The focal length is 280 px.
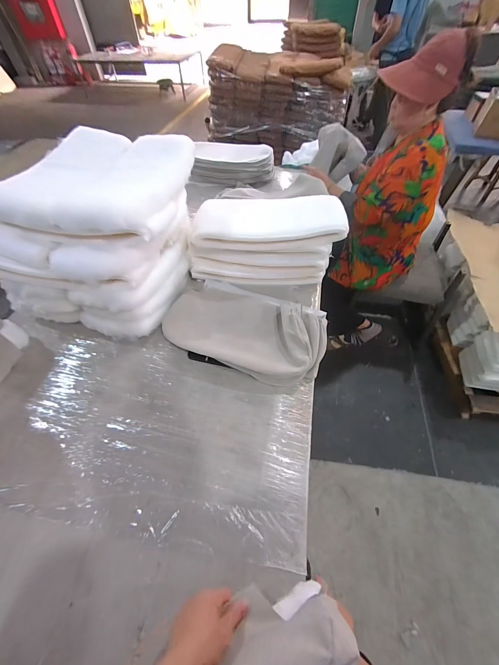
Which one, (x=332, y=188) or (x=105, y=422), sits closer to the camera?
(x=105, y=422)

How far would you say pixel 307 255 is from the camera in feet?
2.978

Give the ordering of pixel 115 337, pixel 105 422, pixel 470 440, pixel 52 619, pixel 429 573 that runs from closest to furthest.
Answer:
pixel 52 619
pixel 105 422
pixel 115 337
pixel 429 573
pixel 470 440

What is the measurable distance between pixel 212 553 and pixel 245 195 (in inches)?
47.28

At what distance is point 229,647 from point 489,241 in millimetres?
2077

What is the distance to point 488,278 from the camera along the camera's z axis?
1544 millimetres

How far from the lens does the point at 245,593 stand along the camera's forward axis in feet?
1.572

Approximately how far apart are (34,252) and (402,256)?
139.9 cm

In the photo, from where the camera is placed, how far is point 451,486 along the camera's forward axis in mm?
1249

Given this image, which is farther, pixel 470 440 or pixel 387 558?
pixel 470 440

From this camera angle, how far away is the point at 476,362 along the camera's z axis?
1371 mm

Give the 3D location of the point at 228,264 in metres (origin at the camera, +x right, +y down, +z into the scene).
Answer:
(-0.071, -0.225, 0.935)

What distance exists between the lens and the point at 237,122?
7.734 feet

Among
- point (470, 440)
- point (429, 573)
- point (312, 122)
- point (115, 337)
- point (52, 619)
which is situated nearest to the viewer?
point (52, 619)

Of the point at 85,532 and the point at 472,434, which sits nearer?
the point at 85,532

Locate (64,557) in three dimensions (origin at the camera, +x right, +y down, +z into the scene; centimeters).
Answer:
(-35.7, 43.6, 54.5)

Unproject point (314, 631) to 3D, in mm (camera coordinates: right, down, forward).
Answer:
(82, 378, 355)

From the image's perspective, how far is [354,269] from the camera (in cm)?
136.2

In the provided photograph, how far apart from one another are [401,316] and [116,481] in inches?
73.78

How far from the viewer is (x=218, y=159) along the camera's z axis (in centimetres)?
130.3

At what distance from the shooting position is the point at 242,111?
88.67 inches

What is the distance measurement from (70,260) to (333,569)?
1.398 m

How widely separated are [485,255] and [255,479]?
1813 mm
